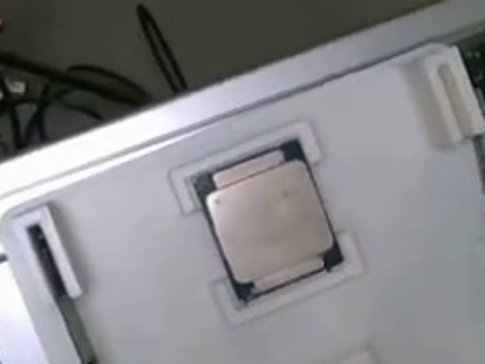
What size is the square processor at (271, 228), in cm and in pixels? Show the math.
Actual size ≈ 5.1 cm
Edges: (245, 160), (292, 283)
Size in the image = √((292 − 245)² + (283 − 160)²) = 132 px
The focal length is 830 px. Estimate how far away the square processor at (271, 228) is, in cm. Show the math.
Distance = focal length × actual size / size in the image = 830 × 5.1 / 132 = 32.1 cm
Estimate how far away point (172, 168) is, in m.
0.323
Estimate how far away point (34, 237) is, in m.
0.303
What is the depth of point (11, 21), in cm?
118.5
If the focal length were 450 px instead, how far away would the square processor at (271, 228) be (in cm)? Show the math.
Distance = focal length × actual size / size in the image = 450 × 5.1 / 132 = 17.4 cm
